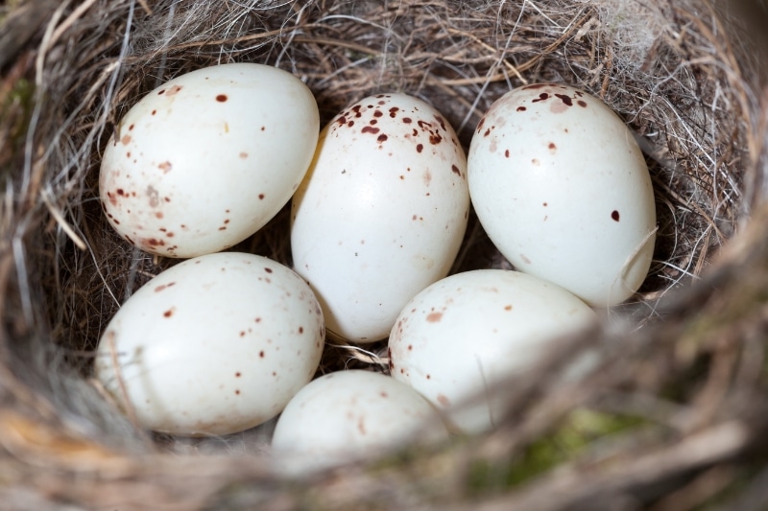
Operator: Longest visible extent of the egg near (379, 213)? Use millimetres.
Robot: 18
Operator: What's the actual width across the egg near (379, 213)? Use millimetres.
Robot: 12
